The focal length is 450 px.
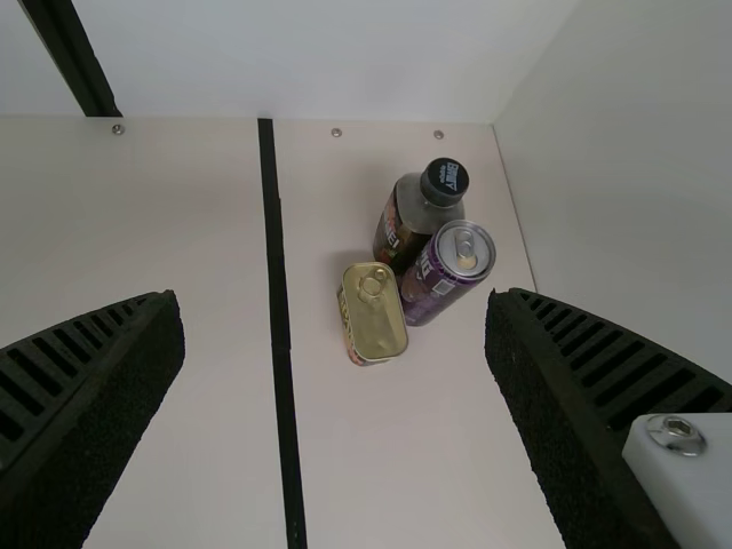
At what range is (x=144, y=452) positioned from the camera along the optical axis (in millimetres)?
406

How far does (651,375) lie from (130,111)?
1.924ft

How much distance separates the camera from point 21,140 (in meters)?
0.489

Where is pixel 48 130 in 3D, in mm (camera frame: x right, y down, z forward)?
(-358, -160, 499)

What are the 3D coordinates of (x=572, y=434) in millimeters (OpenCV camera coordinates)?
(31, 24, 68)

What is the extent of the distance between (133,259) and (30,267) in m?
0.095

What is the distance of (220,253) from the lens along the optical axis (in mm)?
488

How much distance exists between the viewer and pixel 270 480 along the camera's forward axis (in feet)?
1.370

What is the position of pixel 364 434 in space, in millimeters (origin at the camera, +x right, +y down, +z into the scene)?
(-3, 160, 449)

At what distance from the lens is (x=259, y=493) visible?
0.412 meters

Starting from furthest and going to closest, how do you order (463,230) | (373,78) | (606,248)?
(373,78), (606,248), (463,230)

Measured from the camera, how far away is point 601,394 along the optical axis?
72 mm

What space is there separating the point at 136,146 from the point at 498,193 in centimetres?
44.6

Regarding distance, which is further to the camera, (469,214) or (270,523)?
(469,214)

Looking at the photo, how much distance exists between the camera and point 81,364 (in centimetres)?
8.0

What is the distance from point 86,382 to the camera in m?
0.076

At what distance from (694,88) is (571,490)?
1.313ft

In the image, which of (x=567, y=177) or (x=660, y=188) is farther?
(x=567, y=177)

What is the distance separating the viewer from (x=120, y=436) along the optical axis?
0.082 m

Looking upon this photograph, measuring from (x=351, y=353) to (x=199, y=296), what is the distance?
0.169 meters

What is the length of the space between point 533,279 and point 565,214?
0.094 meters

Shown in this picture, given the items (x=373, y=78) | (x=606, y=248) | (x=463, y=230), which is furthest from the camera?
(x=373, y=78)
